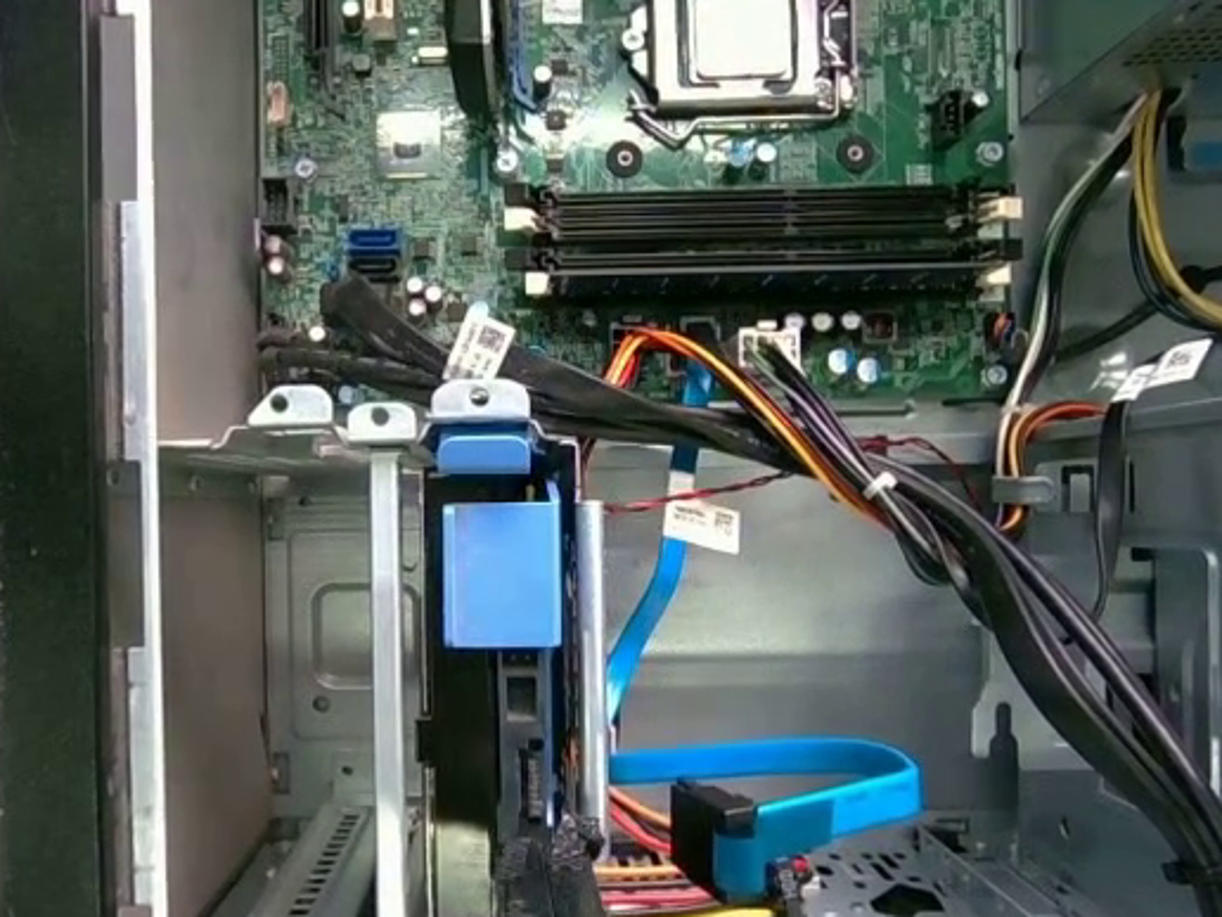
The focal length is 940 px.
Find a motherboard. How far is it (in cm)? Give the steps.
Position in the image: (732, 140)
Opposite edges: (264, 167), (1010, 167)
Apparent size = 1010 - 264 = 746 px
Real size ≈ 24.2 cm
Depth = focal length × real size / apparent size = 940 × 24.2 / 746 = 30.5 cm
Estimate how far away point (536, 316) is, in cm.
30.4
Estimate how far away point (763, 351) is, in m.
0.28
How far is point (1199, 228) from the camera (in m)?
0.31
